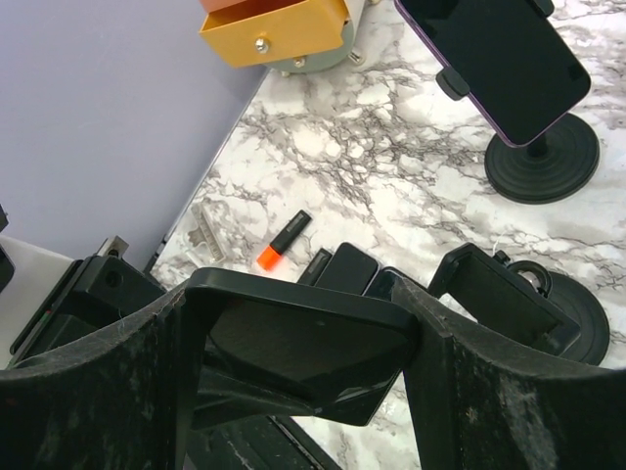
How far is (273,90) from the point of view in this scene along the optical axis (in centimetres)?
72.6

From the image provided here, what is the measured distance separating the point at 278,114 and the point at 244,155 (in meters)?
0.097

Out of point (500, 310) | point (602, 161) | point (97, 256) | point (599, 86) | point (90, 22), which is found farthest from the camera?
point (90, 22)

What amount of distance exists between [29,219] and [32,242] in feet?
0.133

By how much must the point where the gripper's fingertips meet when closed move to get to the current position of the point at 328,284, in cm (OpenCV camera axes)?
(2.2, 4.3, 36.5)

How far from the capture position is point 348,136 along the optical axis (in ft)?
1.940

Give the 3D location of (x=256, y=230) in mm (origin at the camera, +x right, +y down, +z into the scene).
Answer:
(-97, -12, 629)

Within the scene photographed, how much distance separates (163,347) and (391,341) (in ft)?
0.171

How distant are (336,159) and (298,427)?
37.9 cm

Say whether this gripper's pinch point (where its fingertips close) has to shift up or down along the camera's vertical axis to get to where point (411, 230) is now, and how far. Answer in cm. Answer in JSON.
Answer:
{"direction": "up", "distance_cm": 2.9}

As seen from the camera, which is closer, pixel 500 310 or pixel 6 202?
pixel 500 310

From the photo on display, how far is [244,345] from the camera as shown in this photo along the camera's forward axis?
0.418 feet

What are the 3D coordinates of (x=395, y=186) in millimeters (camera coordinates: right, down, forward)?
(108, -69, 519)

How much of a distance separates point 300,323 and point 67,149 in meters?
0.660

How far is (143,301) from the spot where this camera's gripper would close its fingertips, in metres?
0.087

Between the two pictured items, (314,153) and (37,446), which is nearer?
(37,446)

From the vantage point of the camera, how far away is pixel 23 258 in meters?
0.172

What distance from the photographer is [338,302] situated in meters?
0.103

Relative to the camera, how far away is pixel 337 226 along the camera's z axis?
54.7cm

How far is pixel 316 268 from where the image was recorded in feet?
1.733

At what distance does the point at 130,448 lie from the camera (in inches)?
2.65

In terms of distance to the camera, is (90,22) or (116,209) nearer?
(90,22)

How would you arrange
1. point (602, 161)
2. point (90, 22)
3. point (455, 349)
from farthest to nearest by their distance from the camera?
point (90, 22) > point (602, 161) > point (455, 349)

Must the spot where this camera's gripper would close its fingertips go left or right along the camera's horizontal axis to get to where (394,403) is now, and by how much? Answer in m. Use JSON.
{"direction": "right", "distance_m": 0.024}

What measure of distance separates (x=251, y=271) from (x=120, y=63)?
40.0 centimetres

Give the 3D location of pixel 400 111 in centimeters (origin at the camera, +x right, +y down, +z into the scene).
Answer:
(12.3, -18.4, 55.6)

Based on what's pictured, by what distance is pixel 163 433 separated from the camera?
73mm
